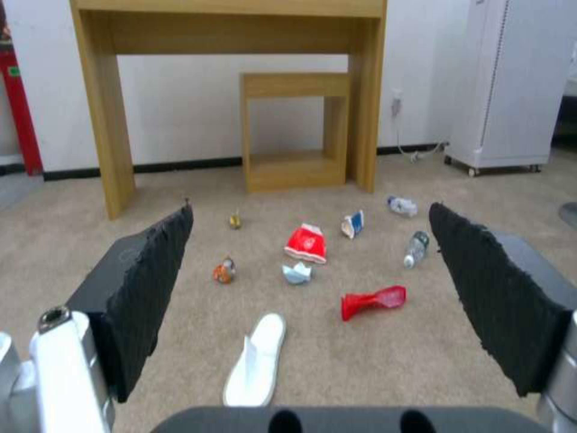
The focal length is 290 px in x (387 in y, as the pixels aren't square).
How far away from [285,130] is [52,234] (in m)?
1.370

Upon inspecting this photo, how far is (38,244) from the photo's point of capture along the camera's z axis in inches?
45.72

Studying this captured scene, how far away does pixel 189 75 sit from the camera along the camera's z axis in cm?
182.1

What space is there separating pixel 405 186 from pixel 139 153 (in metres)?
1.680

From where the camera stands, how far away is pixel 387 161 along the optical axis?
6.887ft

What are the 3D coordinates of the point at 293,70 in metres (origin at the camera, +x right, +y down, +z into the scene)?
(0.027, -0.740, 1.944)

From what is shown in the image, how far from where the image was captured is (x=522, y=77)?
166.4 cm

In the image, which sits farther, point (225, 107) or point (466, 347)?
point (225, 107)

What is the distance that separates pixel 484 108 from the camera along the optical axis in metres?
1.702

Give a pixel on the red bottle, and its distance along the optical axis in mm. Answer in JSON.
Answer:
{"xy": [372, 300], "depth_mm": 835}

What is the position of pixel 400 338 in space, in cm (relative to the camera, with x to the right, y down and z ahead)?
(29.8, 24.8, 76.8)

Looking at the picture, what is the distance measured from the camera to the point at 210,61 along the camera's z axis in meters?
1.827

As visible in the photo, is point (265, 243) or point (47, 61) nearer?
point (265, 243)

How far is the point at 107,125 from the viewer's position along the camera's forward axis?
4.363ft

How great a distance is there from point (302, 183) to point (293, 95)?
1.210 feet

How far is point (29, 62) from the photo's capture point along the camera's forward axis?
1.612 meters

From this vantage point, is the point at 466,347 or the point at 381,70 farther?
the point at 381,70

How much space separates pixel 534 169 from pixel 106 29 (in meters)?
2.625
